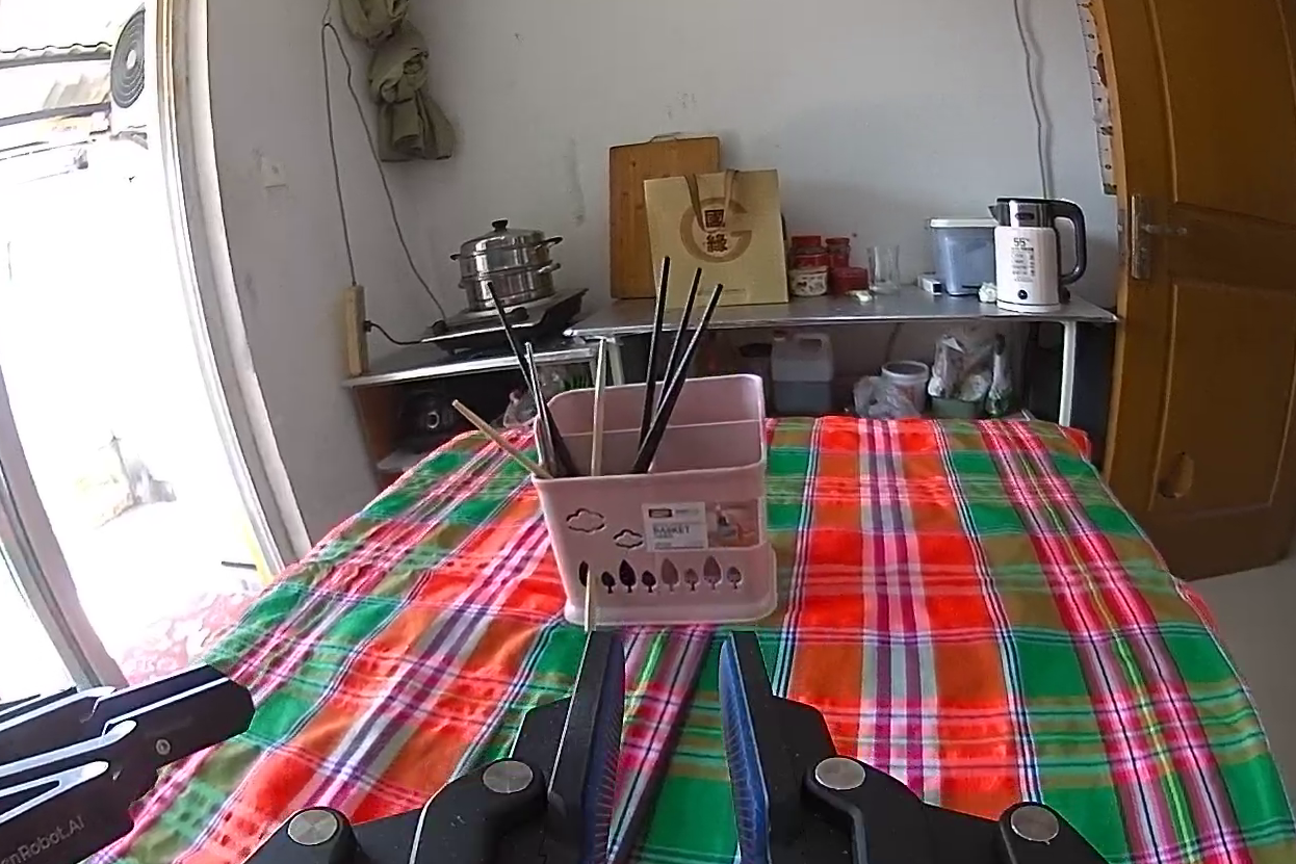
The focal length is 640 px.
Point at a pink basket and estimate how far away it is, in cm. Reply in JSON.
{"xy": [673, 542], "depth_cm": 40.2}
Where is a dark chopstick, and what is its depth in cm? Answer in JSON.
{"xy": [639, 435], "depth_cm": 42.3}
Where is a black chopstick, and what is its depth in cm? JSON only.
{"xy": [673, 388], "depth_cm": 37.4}
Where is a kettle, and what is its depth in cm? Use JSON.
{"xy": [1032, 275], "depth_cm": 108.8}
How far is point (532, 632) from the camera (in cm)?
42.3
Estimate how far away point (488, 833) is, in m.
0.067
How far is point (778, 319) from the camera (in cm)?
126.2
